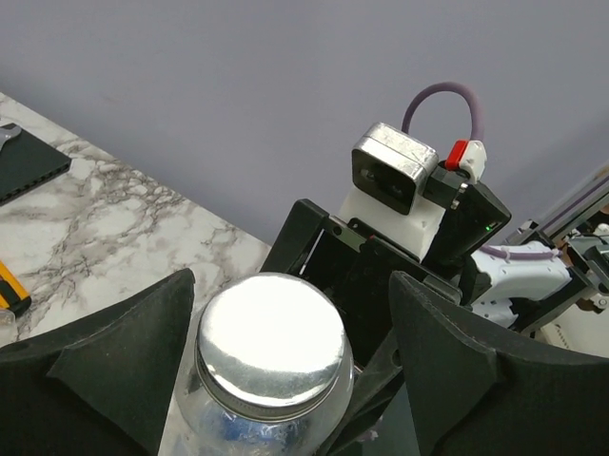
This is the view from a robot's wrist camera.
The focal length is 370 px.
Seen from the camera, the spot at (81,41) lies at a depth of 24 in.
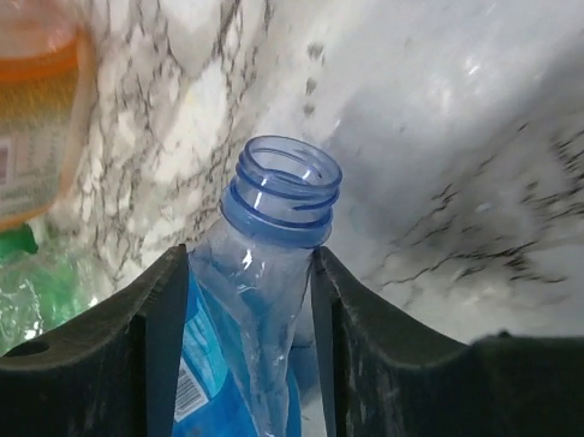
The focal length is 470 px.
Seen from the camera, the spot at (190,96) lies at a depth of 8 in.
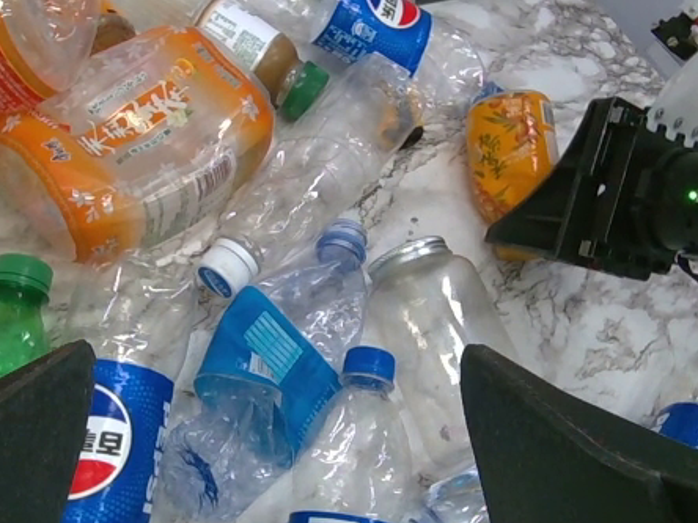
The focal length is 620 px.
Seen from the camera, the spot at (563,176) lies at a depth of 16 in.
